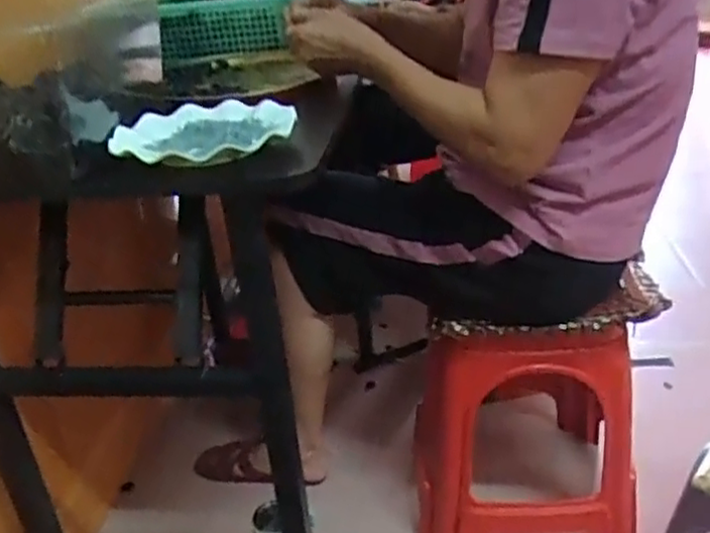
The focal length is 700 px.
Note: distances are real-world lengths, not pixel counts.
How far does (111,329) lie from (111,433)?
596mm

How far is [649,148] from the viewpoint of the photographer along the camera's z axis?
834 mm

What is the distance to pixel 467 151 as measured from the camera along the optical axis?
2.538 feet

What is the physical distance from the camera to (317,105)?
1.067 m

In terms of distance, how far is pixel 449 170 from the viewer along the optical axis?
90.7 cm

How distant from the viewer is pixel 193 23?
1.148 meters

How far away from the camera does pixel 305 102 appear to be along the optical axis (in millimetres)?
1072

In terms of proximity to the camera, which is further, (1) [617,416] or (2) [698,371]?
(2) [698,371]

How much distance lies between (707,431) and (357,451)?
0.702m

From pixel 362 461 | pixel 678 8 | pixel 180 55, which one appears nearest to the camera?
pixel 678 8

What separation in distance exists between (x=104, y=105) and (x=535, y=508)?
814 millimetres

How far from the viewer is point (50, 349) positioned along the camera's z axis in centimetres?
80.6

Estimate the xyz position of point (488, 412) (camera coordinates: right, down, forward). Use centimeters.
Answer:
(29.1, 31.7, 152.3)

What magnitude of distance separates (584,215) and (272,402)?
437 mm

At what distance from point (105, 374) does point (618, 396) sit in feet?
2.292

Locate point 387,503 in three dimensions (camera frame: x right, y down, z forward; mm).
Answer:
(62, 449, 1327)

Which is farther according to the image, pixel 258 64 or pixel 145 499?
pixel 145 499

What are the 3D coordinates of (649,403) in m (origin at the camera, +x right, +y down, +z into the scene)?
(0.595, 0.276, 1.411)

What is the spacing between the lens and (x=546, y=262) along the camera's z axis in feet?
2.911

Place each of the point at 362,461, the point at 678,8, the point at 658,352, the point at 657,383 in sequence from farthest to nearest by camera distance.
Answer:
1. the point at 658,352
2. the point at 657,383
3. the point at 362,461
4. the point at 678,8

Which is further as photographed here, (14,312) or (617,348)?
(617,348)

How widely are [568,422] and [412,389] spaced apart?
334 mm

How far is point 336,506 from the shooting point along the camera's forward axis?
4.246ft
